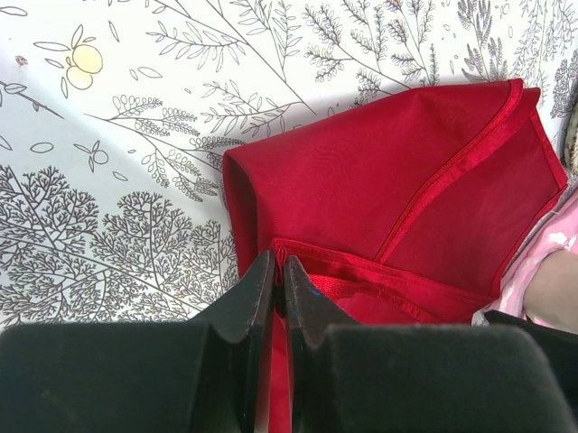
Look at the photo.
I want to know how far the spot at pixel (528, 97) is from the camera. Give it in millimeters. 232 mm.
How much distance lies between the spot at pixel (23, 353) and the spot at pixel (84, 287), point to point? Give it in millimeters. 146 mm.
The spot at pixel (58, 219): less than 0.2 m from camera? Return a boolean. True
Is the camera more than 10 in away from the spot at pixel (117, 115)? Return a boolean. False
